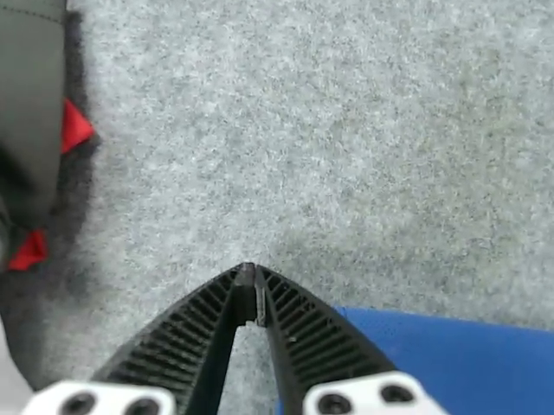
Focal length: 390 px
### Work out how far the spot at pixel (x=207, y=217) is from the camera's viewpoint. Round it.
approx. 6 inches

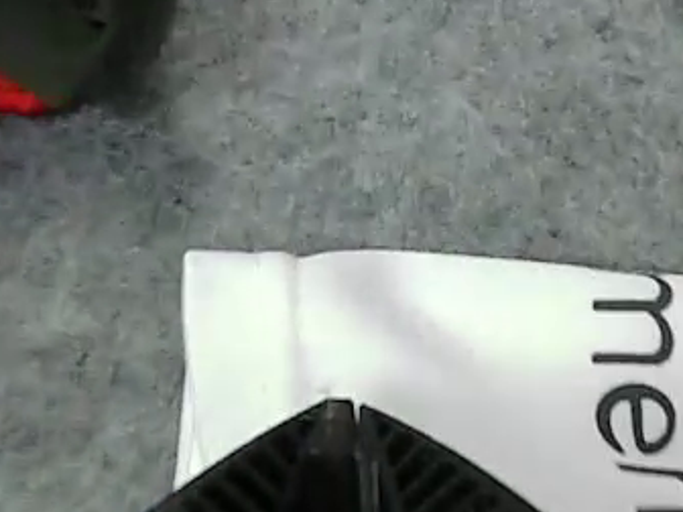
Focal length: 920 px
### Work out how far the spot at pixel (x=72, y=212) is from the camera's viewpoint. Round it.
approx. 7 inches

